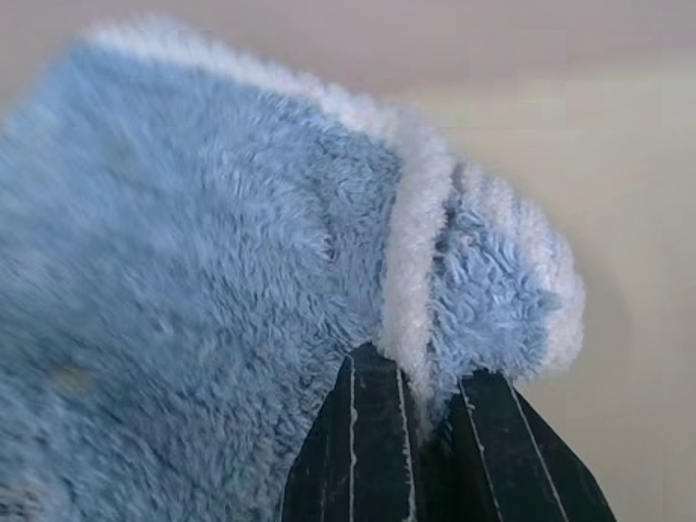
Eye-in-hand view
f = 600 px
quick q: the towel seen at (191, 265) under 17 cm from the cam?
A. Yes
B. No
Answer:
A. Yes
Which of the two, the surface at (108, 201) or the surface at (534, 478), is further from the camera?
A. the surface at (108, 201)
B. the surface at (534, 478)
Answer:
A. the surface at (108, 201)
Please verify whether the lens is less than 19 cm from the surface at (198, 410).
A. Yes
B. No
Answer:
A. Yes
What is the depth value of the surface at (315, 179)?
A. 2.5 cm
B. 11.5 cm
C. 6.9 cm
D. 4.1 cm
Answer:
B. 11.5 cm
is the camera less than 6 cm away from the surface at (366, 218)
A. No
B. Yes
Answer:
A. No
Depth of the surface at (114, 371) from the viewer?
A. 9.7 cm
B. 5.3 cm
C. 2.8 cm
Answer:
A. 9.7 cm
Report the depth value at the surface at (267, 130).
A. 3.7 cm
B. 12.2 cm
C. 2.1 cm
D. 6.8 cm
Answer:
B. 12.2 cm
